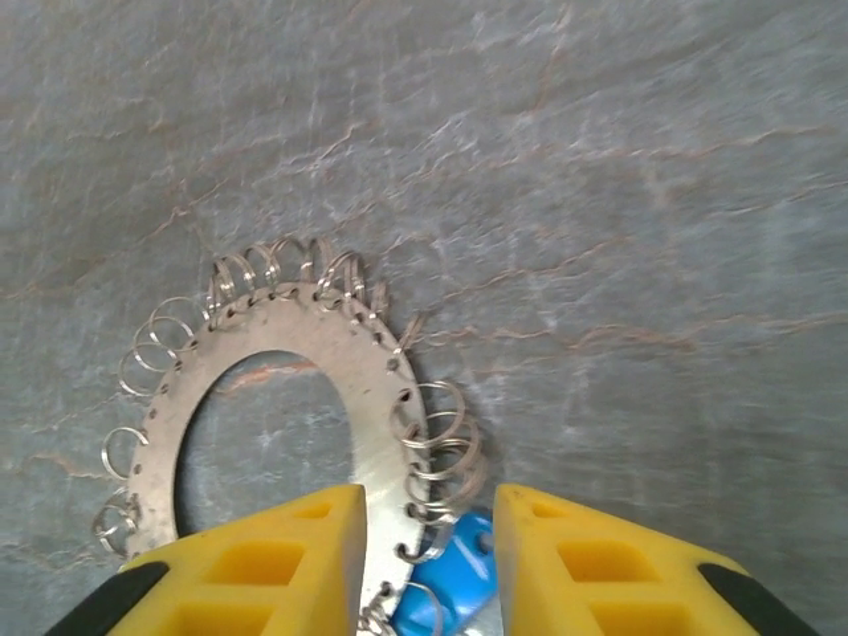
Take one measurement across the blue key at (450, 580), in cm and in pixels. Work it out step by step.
Physical span ≈ 1.9 cm
Edges: (429, 560), (482, 609)
Span in the image = √((482 - 429)² + (609 - 560)²) = 72 px
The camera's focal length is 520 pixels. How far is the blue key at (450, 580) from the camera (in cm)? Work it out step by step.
Distance = focal length · physical span / span in the image = 520 · 1.9 / 72 = 13.7 cm
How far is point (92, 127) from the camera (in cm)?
31.8
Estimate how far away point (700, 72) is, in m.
0.149
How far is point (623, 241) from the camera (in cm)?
14.7
